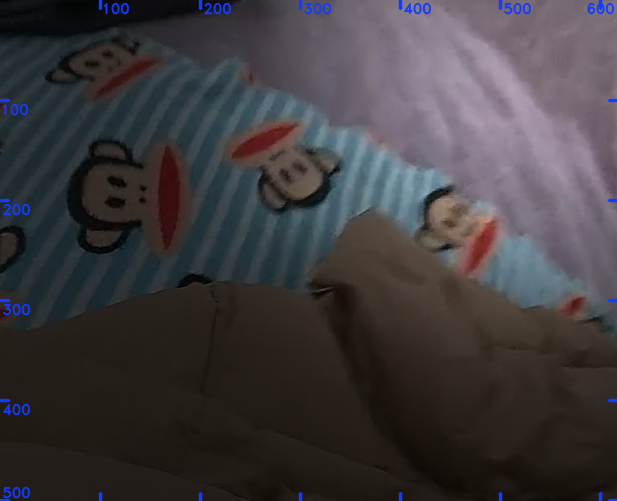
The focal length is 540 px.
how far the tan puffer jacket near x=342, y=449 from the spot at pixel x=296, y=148 about 222 millimeters
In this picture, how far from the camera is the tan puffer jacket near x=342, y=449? about 226 millimeters
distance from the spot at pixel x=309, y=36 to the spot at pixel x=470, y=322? about 333 millimeters
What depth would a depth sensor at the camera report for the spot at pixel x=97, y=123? about 314 millimeters
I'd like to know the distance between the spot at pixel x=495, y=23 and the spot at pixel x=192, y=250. about 621 millimeters
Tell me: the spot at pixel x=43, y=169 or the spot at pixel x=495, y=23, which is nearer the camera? the spot at pixel x=43, y=169
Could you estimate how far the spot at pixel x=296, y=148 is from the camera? about 377 millimeters
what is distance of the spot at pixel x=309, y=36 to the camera about 489 millimeters
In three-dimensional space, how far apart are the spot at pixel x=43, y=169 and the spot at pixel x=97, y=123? about 51 millimeters
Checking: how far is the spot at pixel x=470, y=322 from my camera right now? about 280 millimeters
